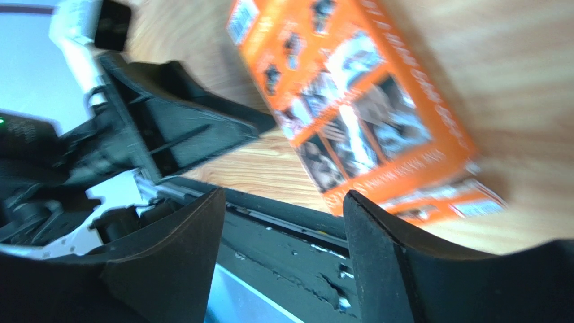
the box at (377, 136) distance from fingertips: 0.063 metres
